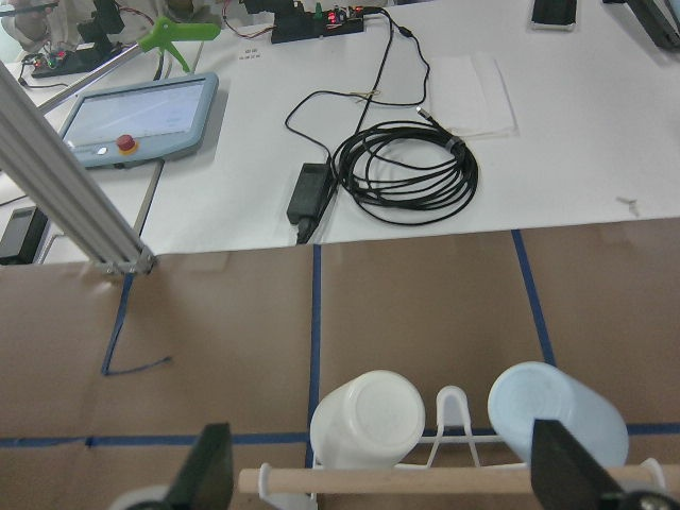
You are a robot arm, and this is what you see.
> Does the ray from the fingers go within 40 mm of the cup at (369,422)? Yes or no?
No.
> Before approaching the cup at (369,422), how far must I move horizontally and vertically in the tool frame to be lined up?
The gripper should go 5 mm right and 71 mm down.
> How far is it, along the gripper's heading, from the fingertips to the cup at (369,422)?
159 mm from the fingertips.
